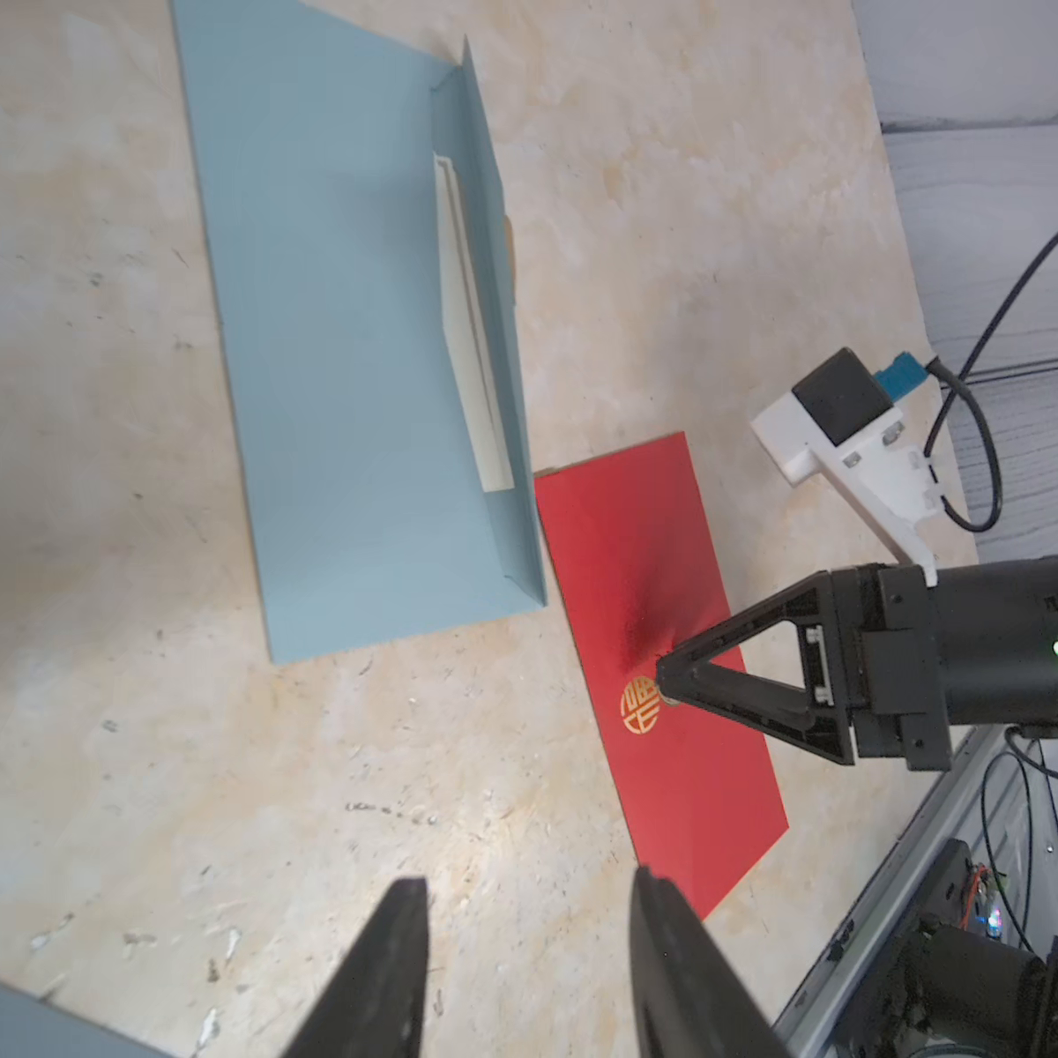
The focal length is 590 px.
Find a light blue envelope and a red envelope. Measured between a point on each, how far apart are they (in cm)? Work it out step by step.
Light blue envelope: pixel (328, 115), depth: about 21.6 cm
Red envelope: pixel (622, 512), depth: about 28.7 cm
Offset in the image plane: about 17.8 cm
Depth offset = 28.7 - 21.6 = 7.1 cm
Total distance = sqrt(offset in the image plane^2 + depth offset^2) = sqrt(17.8^2 + 7.1^2) = 19.2 cm
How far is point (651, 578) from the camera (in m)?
0.29
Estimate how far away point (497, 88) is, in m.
0.26
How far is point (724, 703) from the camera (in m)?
0.24
